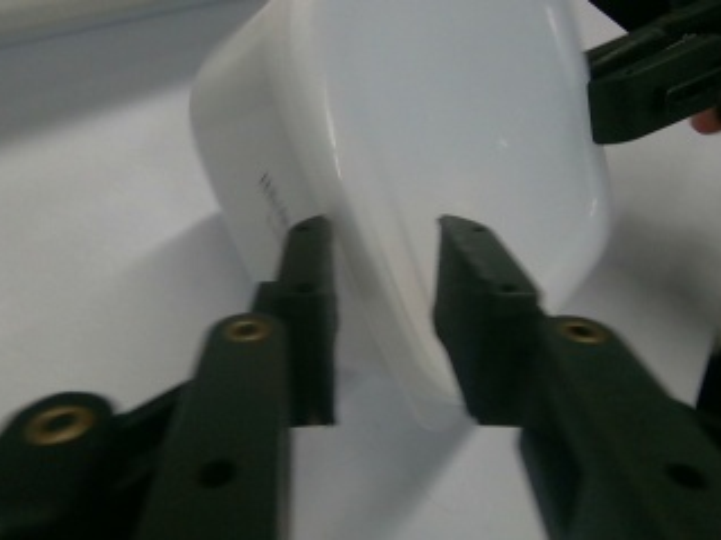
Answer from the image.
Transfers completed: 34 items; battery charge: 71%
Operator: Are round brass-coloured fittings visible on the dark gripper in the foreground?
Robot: Yes, they are.
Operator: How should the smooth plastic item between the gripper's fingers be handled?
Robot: It should be held by its rim with a gentle but secure grip so that it does not slip.
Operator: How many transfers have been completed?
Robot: A total of 34 items have been transferred.
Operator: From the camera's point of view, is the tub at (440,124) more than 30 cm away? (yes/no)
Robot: no
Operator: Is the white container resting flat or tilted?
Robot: The white container is tilted at an angle.
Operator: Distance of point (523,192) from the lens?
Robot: 16.1 cm.
